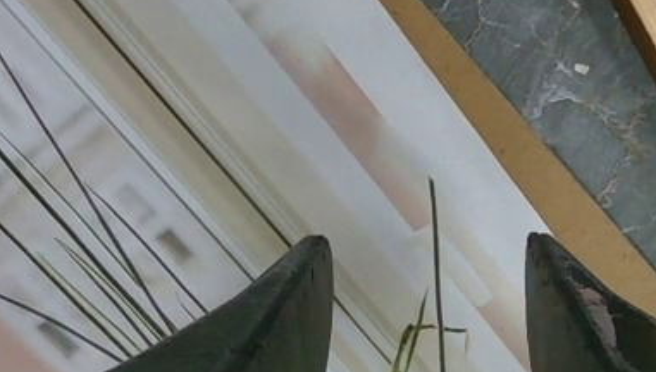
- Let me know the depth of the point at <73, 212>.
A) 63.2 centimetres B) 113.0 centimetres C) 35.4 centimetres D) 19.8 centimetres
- D
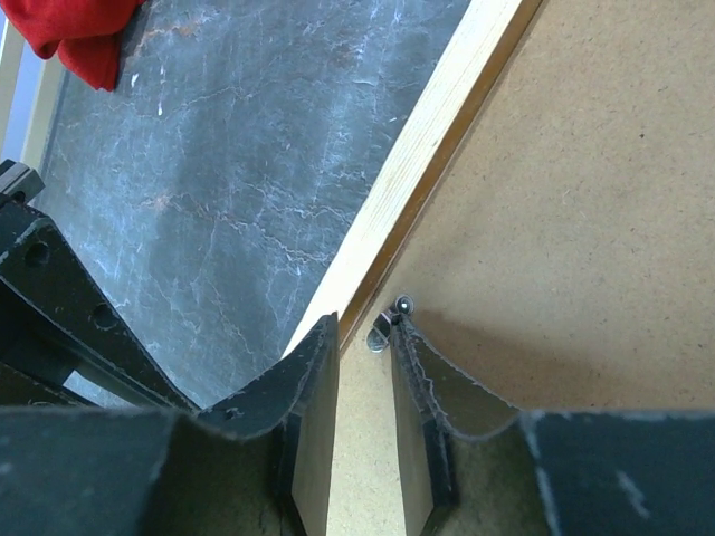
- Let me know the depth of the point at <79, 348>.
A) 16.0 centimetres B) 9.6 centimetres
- A
